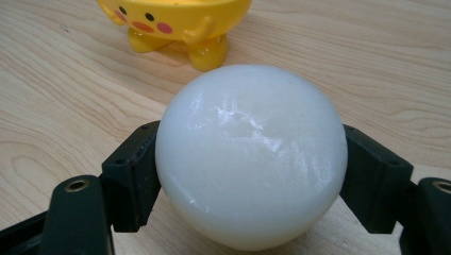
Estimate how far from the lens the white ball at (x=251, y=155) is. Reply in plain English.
I'd estimate 6.8cm.

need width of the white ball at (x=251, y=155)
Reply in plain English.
About 6.0cm, judging by the image.

